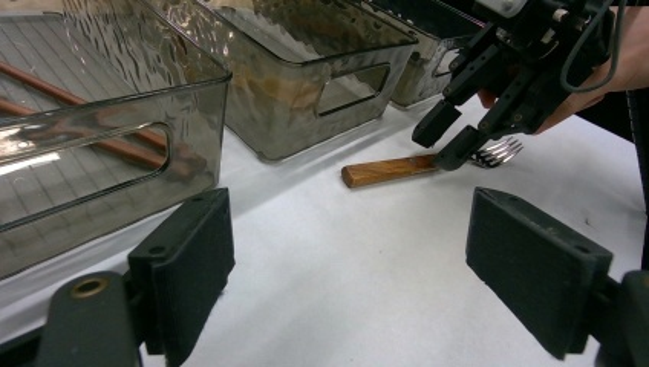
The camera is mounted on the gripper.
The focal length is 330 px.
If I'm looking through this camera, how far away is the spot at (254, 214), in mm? 200 mm
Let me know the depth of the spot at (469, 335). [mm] 180 mm
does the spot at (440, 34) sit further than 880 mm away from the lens no
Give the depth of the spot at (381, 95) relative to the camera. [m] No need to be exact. 0.29 m
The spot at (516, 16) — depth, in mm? 206 mm
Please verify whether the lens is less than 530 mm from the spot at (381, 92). yes
